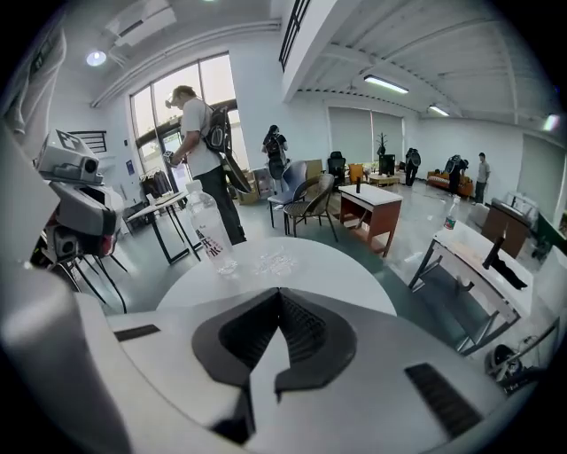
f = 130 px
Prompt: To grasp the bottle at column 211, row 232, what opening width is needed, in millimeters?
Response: 58 millimeters

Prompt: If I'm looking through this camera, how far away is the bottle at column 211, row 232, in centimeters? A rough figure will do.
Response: 26 centimeters

